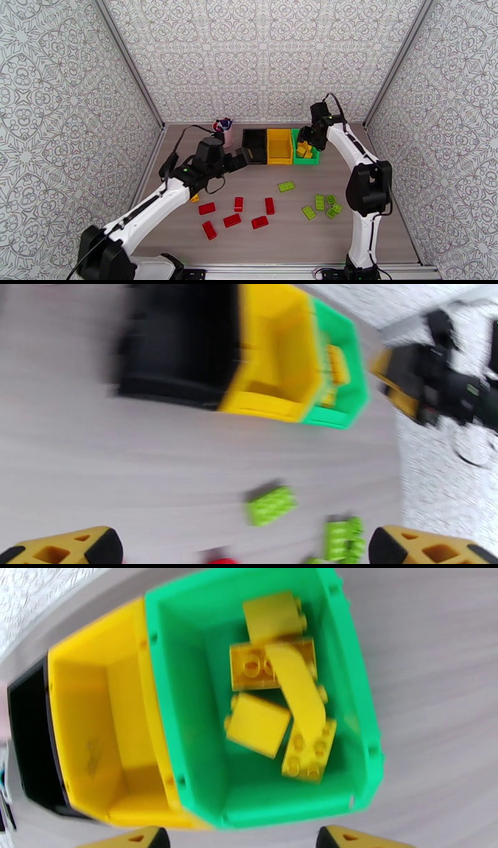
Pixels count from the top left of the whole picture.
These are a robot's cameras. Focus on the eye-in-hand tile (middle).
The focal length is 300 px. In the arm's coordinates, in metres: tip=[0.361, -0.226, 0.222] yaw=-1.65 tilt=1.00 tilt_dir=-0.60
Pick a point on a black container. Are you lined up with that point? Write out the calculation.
Black container: at (178, 338)
Spot straight below the gripper: (102, 518)
Gap right in the image ≈ 0.062 m
Gap up in the image ≈ 0.212 m
Image right, in the arm's axes = (cos(yaw), sin(yaw)) = (cos(-1.65), sin(-1.65)) = (-0.079, -0.997)
Image up, in the arm's axes = (-sin(yaw), cos(yaw)) = (0.997, -0.079)
Move = gap right × image right + gap up × image up = 0.062 × (-0.079, -0.997) + 0.212 × (0.997, -0.079) = (0.206, -0.079) m
Target = tip + move = (0.361, -0.226) + (0.206, -0.079) = (0.567, -0.305) m
Distance to move = √(0.206² + (-0.079)²) = 0.221 m
Lined up (within 0.02 m)? 0.221 ≥ 0.02, so no
